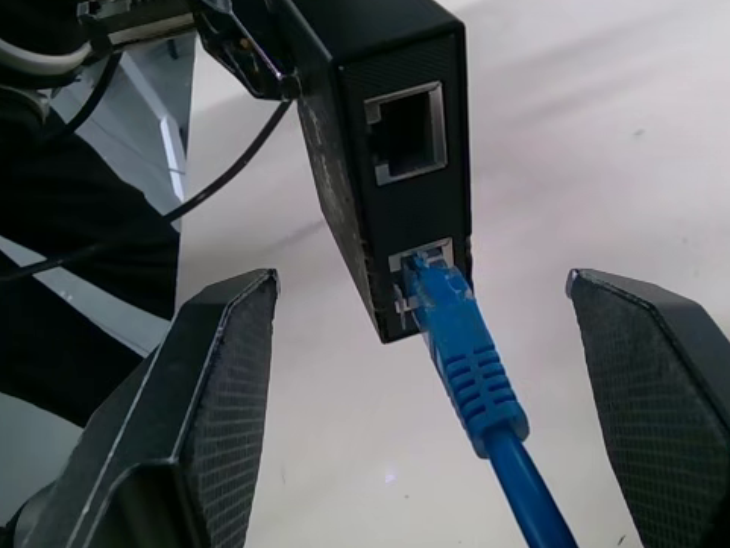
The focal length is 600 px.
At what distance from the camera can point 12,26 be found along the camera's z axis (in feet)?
0.75

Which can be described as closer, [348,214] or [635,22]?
[348,214]

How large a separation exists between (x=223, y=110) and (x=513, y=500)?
405 mm

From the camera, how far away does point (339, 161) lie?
10.4 centimetres

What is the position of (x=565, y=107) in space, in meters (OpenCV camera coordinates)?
(0.105, -0.088, 0.309)

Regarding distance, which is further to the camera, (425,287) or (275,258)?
(275,258)

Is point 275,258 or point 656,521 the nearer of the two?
point 656,521

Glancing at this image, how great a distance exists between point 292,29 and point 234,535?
0.09 m

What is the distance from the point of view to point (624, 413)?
0.08m

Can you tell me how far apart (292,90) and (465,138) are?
3.6 cm

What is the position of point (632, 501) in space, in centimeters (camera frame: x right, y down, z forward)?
(3.7, 3.1, 8.2)

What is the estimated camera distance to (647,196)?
252 mm

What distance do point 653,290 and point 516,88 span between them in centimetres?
27.7

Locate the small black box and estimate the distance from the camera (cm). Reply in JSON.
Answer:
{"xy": [387, 120], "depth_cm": 9.5}

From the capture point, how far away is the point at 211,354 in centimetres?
7.1

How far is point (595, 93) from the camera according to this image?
12.12 inches

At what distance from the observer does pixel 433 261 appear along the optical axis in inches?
4.40

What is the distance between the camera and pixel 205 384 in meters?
0.07
